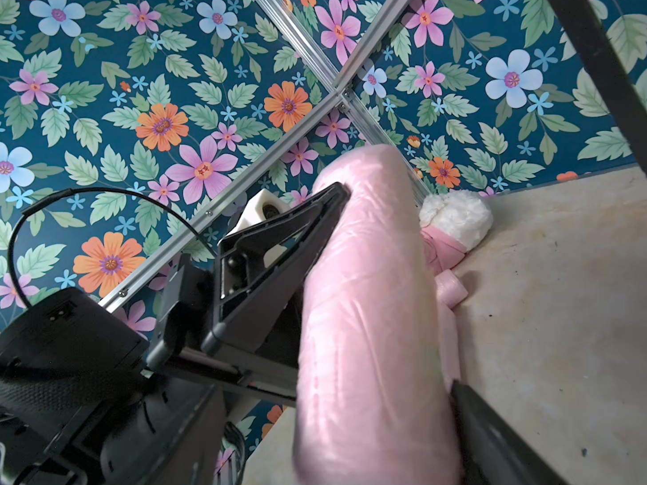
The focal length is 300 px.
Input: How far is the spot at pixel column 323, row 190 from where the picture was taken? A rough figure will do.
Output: ~14 centimeters
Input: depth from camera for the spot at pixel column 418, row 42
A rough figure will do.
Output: ~53 centimeters
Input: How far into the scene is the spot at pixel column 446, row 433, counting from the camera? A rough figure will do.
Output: ~8 centimeters
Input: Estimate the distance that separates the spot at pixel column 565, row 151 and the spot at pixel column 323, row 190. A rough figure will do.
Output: ~55 centimeters
